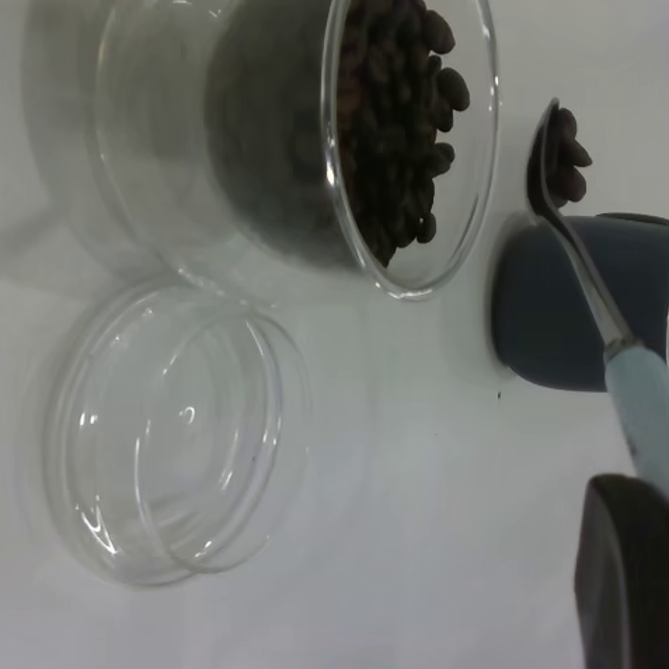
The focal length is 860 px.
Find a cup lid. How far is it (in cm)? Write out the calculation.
Position in the image: (177, 448)
Edge pixels: (131, 584), (219, 298)
Span in the image = √((219 − 131)² + (584 − 298)²) = 299 px
Physical span ≈ 8.9 cm
Distance = focal length × physical span ÷ span in the image = 860 × 8.9 ÷ 299 = 25.6 cm
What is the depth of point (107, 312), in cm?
23.3
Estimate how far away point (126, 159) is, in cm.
23.3
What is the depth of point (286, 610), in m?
0.32
